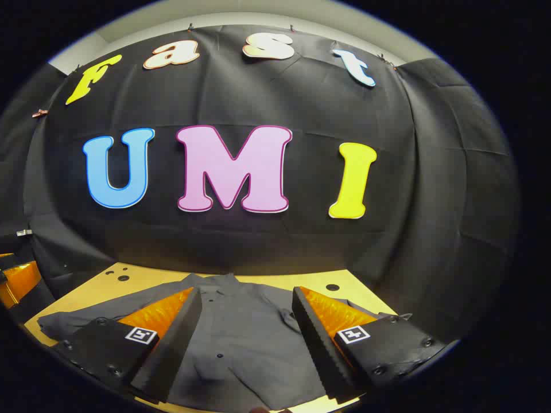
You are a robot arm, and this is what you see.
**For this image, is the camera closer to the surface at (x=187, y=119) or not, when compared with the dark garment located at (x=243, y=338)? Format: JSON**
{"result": false}

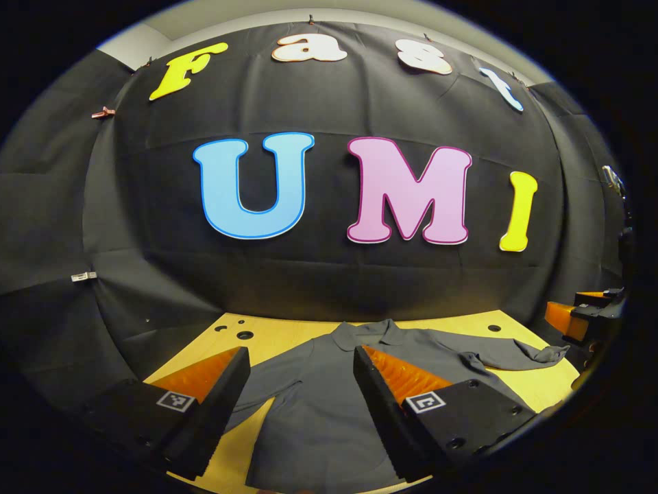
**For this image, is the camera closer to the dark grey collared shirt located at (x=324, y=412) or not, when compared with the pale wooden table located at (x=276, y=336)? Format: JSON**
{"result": true}

